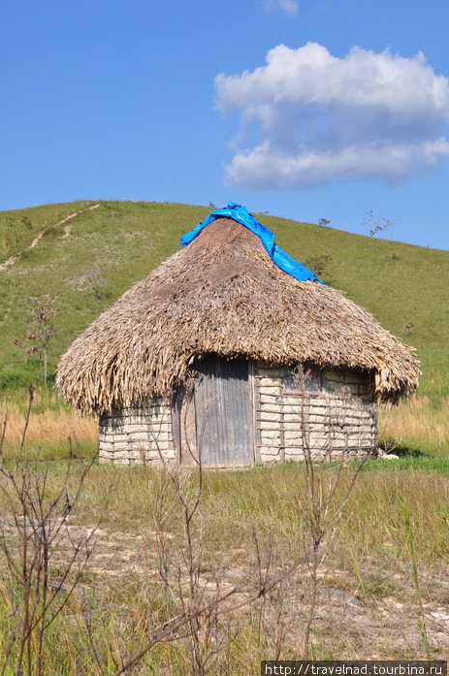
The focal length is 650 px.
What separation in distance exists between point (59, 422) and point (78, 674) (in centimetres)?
1376

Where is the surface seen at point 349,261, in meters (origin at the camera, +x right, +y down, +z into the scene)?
(8.01, -4.91, 41.47)

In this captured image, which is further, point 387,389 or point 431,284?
point 431,284

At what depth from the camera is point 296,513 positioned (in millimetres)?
5534

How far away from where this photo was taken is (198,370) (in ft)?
37.2

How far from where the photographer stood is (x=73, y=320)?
3045 cm

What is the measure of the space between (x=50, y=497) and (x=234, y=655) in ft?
14.5

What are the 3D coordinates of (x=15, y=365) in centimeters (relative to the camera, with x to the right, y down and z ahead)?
(-823, 107, 2544)

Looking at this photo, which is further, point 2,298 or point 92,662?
point 2,298

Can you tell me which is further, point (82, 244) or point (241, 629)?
point (82, 244)

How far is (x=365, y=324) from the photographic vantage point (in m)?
12.6

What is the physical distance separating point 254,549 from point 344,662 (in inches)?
72.0

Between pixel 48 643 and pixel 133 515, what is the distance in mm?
3297

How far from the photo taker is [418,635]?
129 inches

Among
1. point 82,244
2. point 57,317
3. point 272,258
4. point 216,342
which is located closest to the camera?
point 216,342

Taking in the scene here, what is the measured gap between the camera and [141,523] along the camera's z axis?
579 centimetres

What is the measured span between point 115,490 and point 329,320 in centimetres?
624

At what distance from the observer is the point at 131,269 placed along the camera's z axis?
3607 cm

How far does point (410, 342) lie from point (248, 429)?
21.4 metres

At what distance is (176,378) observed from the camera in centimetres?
1066

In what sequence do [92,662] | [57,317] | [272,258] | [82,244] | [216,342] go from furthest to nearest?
[82,244], [57,317], [272,258], [216,342], [92,662]

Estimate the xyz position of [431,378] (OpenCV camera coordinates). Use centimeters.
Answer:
(743, 146, 2328)

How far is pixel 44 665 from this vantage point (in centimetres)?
260
